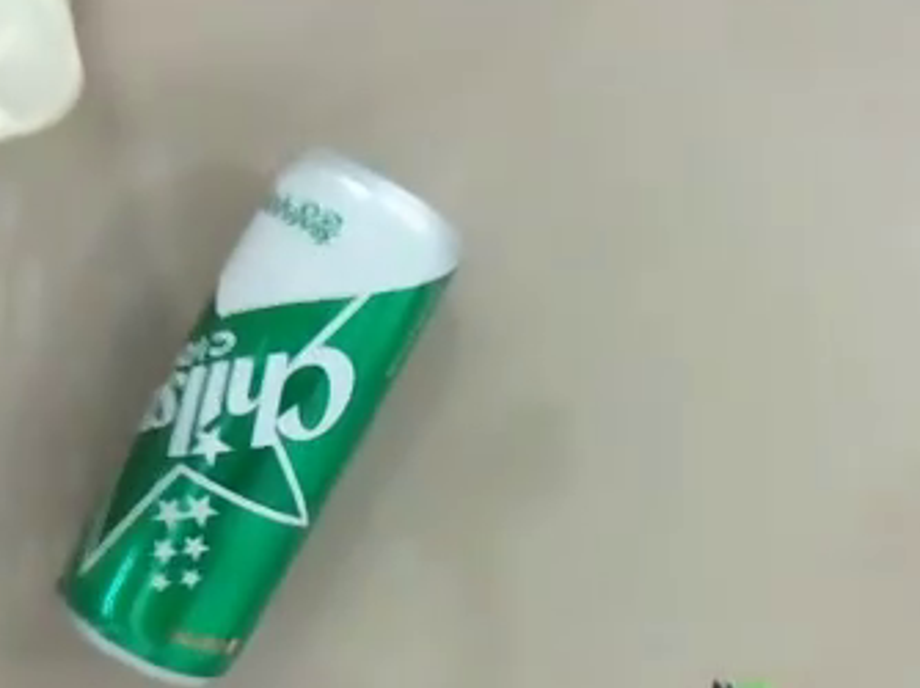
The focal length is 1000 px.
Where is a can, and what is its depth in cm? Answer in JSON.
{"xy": [334, 279], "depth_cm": 22.8}
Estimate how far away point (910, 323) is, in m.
0.315
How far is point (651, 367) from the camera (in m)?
0.301
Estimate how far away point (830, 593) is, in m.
0.329
